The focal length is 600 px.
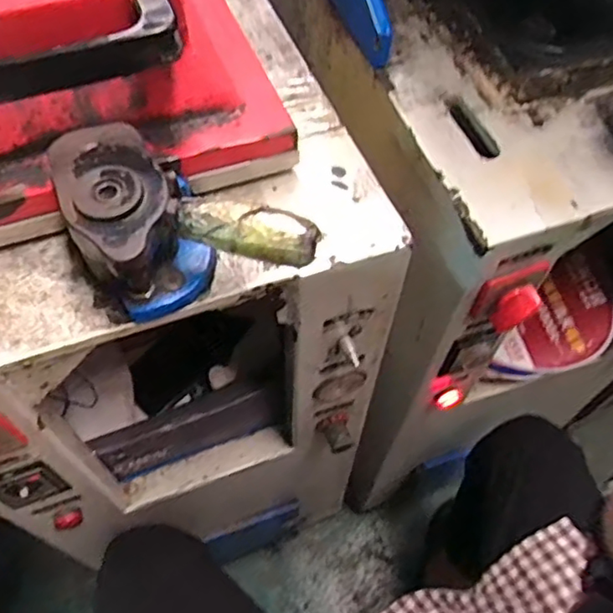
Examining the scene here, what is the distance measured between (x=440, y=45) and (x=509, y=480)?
0.511 m

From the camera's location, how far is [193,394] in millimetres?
779

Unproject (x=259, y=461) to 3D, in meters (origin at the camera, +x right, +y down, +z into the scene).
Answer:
(-0.058, 0.191, 0.746)

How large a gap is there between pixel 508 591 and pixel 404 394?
39.3 cm

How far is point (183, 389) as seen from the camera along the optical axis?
0.783 meters

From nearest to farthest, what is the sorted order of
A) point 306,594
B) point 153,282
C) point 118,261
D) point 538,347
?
point 118,261 < point 153,282 < point 538,347 < point 306,594

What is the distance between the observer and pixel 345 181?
18.98 inches

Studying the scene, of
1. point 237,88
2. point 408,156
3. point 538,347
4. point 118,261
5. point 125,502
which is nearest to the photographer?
point 118,261

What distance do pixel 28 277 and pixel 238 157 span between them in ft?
0.561

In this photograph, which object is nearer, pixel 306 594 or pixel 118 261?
pixel 118 261

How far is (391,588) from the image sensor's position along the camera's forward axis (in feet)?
3.774

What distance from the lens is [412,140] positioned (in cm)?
52.1

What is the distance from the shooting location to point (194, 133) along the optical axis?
17.26 inches

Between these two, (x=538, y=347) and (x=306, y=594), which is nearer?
(x=538, y=347)

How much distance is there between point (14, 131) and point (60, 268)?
96mm

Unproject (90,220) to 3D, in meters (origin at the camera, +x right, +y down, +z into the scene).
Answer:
(-0.129, -0.051, 0.362)

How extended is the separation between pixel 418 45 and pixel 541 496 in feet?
1.751

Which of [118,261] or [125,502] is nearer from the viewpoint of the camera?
[118,261]

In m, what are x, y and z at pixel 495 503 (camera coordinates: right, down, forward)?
(0.244, 0.255, 0.780)

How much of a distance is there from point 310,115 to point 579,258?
18.63 inches

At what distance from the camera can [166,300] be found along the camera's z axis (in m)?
0.402

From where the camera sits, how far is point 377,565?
116.0cm

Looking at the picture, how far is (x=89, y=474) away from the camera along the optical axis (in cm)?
58.8
